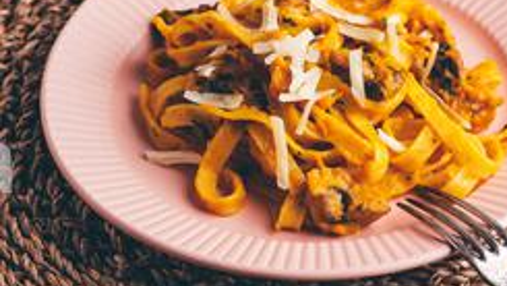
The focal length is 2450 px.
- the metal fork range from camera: 109 cm
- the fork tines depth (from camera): 110 cm
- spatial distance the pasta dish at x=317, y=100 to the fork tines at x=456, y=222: 9 cm
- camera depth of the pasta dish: 114 cm
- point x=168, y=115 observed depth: 116 cm
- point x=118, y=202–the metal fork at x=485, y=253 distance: 17 cm
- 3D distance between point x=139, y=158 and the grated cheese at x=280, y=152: 8 cm
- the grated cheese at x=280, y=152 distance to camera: 112 cm
